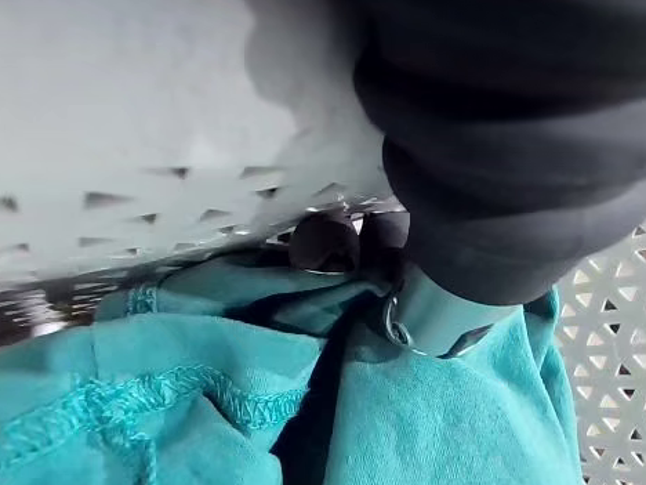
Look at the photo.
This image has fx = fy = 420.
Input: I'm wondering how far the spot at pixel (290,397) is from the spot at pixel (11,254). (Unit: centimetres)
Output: Roughly 5.8 cm.
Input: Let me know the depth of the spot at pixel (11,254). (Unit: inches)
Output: Roughly 2.9 in.
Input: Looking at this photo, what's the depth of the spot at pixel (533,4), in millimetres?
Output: Roughly 41 mm.
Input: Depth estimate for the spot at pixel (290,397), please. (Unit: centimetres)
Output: Roughly 8.9 cm.
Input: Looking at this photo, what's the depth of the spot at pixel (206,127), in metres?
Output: Roughly 0.056 m.
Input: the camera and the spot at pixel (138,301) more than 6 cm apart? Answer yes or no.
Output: Yes.
